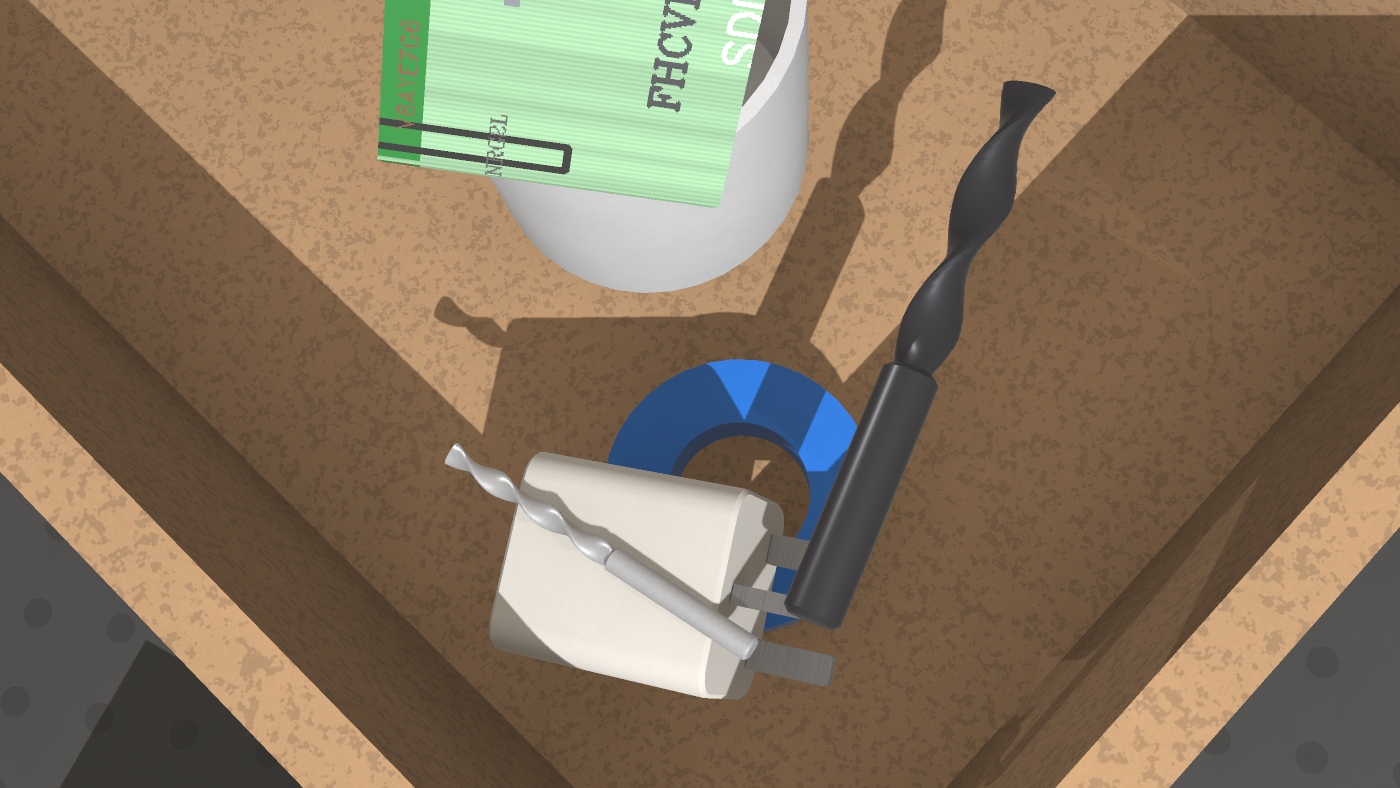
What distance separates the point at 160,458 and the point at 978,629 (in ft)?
0.596

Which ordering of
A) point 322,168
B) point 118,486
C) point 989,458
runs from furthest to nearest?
1. point 322,168
2. point 989,458
3. point 118,486

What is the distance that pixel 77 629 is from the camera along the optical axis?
1.228 ft

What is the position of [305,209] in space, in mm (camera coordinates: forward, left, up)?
(387, 98, 46)

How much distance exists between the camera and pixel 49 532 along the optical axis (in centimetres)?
37.9

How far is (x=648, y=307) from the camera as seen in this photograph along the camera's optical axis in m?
0.376

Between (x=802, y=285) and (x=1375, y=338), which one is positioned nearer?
(x=1375, y=338)

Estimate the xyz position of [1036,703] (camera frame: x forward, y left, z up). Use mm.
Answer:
(331, -72, -66)

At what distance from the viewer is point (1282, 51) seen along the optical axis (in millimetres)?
361

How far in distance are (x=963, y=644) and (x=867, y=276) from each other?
90 millimetres

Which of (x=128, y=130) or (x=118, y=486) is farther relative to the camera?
(x=128, y=130)

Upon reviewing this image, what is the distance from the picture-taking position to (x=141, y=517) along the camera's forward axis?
10.02 inches

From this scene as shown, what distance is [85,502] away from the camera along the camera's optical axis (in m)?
0.256

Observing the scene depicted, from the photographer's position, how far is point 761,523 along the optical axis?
1.042 feet

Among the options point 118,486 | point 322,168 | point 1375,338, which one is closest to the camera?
point 118,486

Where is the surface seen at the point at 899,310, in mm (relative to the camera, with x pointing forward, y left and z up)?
(371, -48, 20)

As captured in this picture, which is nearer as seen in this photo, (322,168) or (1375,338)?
(1375,338)

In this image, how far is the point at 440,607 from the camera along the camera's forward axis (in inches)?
14.41

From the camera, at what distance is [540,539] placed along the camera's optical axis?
31.4cm

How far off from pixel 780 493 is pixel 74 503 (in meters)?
0.164

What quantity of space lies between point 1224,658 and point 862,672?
0.128 m

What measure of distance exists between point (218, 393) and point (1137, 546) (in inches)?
8.73

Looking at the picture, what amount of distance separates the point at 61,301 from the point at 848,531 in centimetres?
19.2
